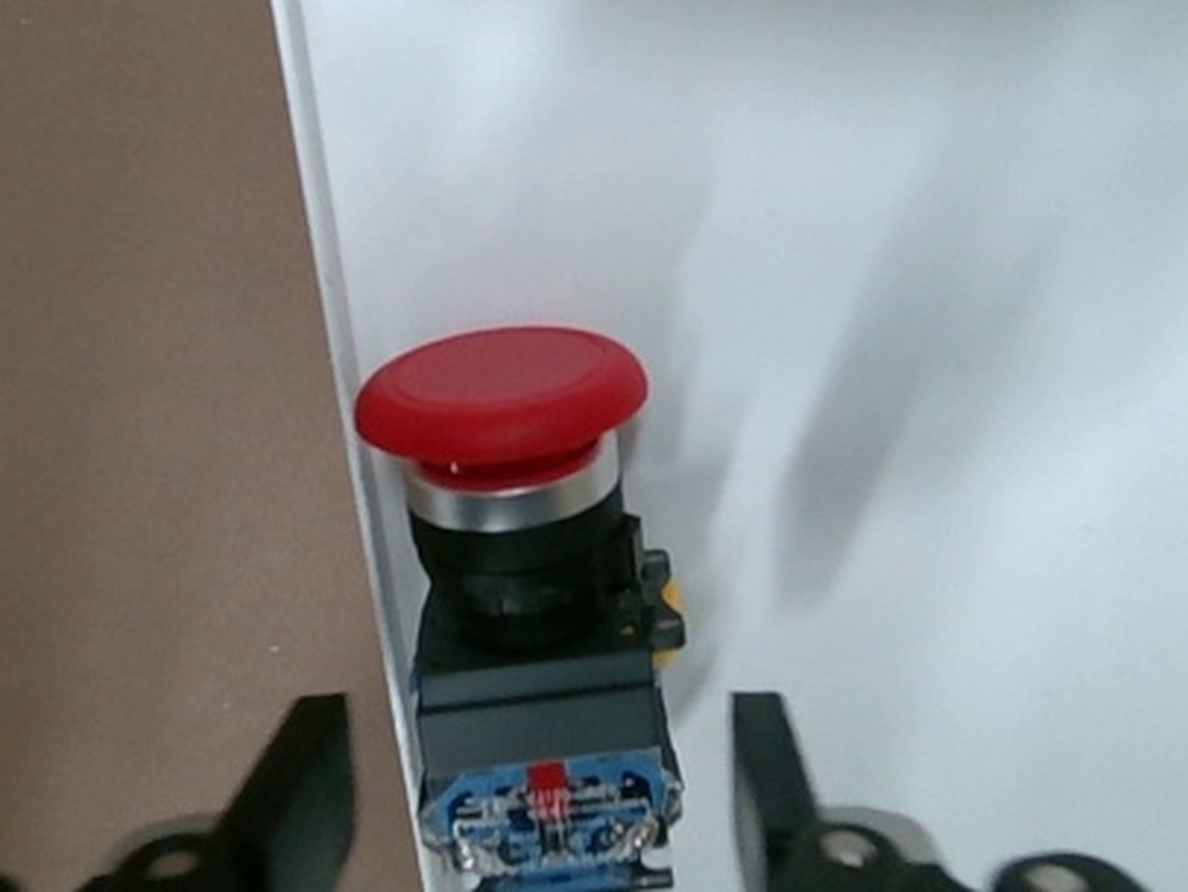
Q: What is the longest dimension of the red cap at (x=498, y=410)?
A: 1.4 inches
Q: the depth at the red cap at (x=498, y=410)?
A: 5.6 inches
